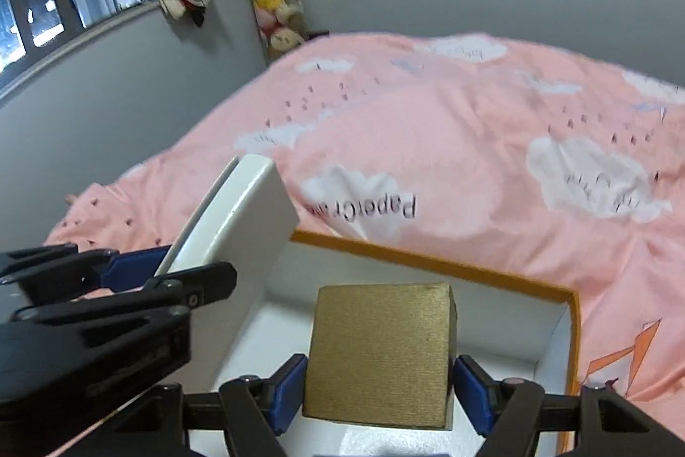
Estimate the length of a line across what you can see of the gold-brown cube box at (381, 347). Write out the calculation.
Real size ~ 5.3 cm
Endpoints: (376, 427), (386, 284)
Size in pixels = sqrt((386 - 376)**2 + (427 - 284)**2) = 143 px
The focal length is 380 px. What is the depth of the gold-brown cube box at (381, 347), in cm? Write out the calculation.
Distance = focal length * real size / size in pixels = 380 * 5.3 / 143 = 14.1 cm
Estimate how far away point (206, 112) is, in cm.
151.1
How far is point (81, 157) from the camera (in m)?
1.010
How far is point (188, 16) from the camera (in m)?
1.197
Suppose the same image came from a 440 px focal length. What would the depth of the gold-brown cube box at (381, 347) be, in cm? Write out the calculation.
Distance = focal length * real size / size in pixels = 440 * 5.3 / 143 = 16.3 cm
